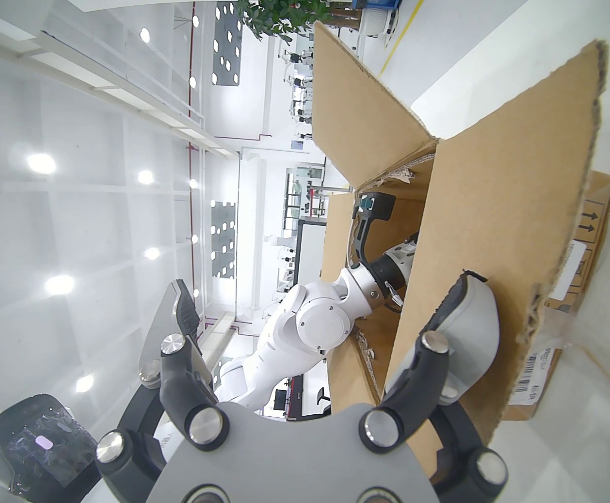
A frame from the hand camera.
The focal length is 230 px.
**How far into the scene is the surface at (459, 62), counting from the camera (metres)? Answer in a sentence.**
The surface at (459, 62) sits about 0.43 m away.

**How far into the scene is the surface at (104, 375), counting from the camera (metres)? Answer in a sentence.**
The surface at (104, 375) sits about 3.70 m away.

**How far into the scene is the surface at (133, 138), counting from the camera (metres)? Answer in a sentence.**
The surface at (133, 138) sits about 3.95 m away.

**How far into the scene is the surface at (218, 278), counting from the camera (metres)? Answer in a sentence.**
The surface at (218, 278) sits about 6.53 m away.

